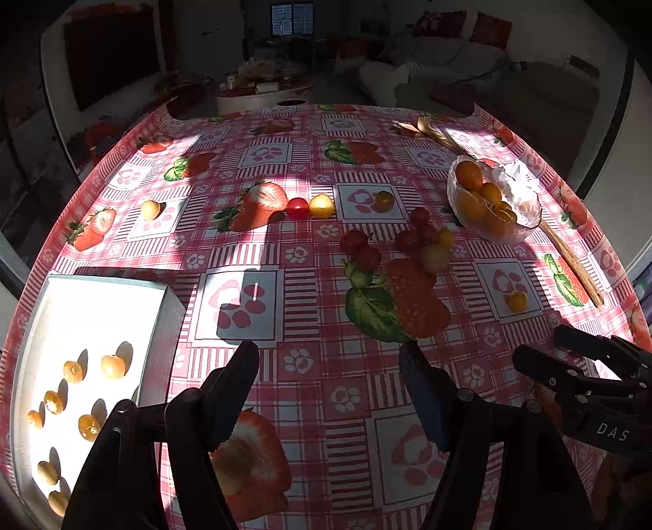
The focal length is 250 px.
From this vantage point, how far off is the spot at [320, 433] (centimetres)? 13.4 centimeters
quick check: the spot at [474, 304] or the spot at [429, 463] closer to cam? the spot at [429, 463]
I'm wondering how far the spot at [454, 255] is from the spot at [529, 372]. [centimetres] 13.6 centimeters
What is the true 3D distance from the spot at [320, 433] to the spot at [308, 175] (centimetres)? 27.0 centimeters
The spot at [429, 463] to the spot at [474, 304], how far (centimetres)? 13.3 centimeters
